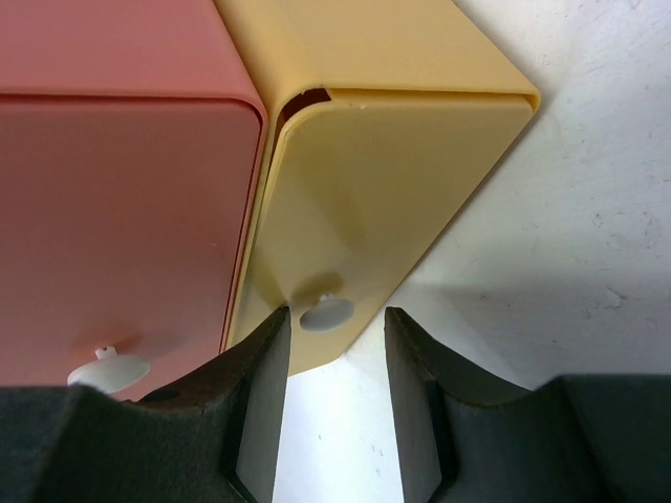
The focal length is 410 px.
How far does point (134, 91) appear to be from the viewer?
6.5 centimetres

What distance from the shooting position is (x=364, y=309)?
18.8cm

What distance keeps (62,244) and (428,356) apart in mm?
83

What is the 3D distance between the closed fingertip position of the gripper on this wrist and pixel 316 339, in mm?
50

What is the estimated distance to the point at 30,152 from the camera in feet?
0.21

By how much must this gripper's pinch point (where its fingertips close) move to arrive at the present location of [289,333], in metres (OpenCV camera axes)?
(-0.016, 0.005, -0.004)

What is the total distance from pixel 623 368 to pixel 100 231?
12.6 centimetres

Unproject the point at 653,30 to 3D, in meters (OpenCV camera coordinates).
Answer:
(0.065, -0.046, 0.085)

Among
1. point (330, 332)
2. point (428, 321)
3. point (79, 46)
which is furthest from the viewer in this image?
point (330, 332)

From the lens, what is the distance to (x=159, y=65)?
7.0 cm

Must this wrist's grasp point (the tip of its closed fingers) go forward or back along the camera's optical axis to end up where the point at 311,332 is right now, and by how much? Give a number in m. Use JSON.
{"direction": "forward", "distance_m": 0.033}

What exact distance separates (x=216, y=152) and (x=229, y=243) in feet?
0.11

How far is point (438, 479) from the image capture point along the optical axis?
0.217 ft

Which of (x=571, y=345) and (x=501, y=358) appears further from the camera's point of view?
(x=501, y=358)

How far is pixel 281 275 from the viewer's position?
12.9cm

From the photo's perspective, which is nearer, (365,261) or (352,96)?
(352,96)

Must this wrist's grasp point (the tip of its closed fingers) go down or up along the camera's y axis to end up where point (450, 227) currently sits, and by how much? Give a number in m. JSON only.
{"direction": "up", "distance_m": 0.033}

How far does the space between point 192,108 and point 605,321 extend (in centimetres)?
10.7

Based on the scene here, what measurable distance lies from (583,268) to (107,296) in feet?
0.41

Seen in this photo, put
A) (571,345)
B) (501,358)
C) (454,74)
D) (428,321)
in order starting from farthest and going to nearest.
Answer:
(428,321) > (501,358) > (571,345) > (454,74)

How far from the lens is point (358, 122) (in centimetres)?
8.4

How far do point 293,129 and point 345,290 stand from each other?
0.294 feet

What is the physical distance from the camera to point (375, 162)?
0.320 ft

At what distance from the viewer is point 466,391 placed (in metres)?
0.07

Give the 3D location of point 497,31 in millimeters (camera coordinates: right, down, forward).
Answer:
(45, -64, 118)

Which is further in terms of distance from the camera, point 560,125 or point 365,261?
point 365,261

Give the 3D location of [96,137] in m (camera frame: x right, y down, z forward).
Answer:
(-0.040, -0.019, 0.067)
